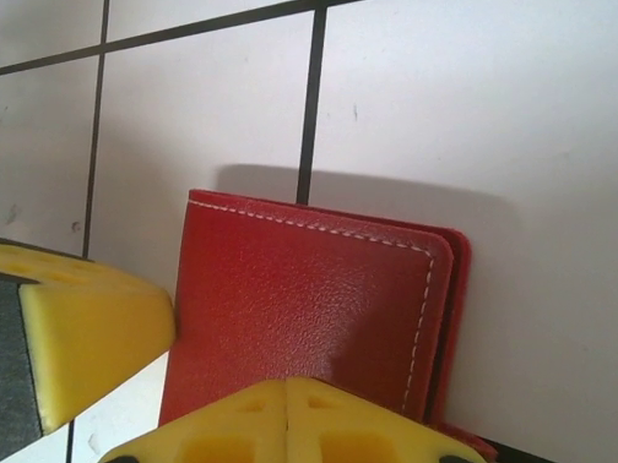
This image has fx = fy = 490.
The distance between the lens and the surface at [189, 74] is 15.3 cm.
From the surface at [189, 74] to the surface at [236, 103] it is 2.4 cm.
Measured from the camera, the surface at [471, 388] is 10.4 cm away.
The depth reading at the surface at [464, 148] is 10.5 cm.
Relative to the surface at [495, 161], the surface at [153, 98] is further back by 6.1 cm.
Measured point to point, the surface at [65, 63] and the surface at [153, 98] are 6.4 cm apart.
